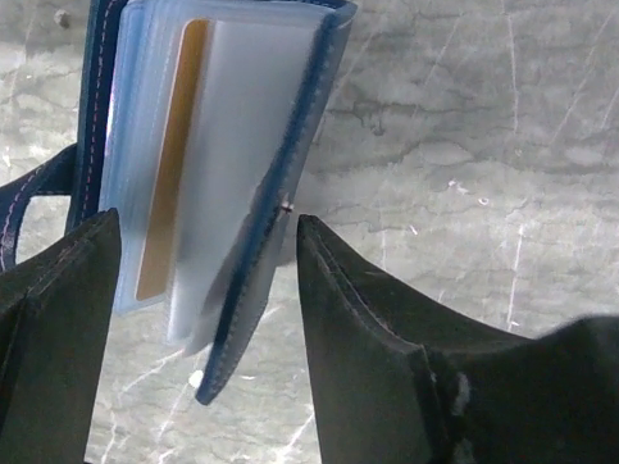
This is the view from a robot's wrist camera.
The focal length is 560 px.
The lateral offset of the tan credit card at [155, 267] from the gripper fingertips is 14 millimetres to the left.
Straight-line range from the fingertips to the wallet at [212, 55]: 48 millimetres.
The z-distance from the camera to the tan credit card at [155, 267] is 150 millimetres.
